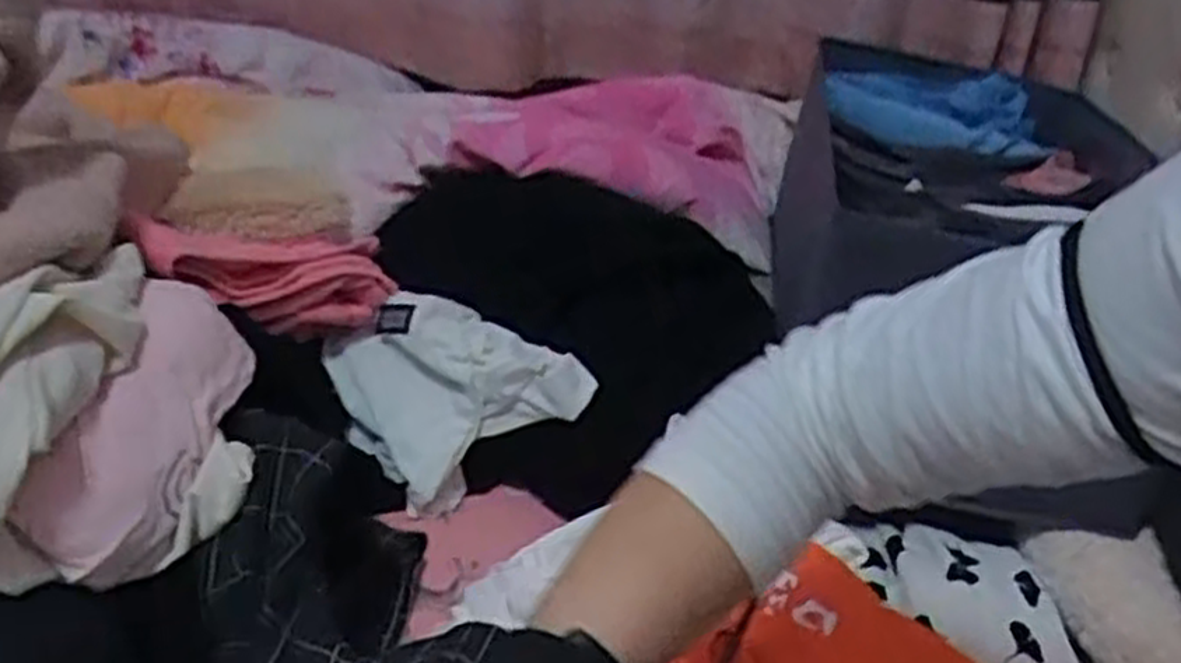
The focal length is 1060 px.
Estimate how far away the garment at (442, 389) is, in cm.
81.6
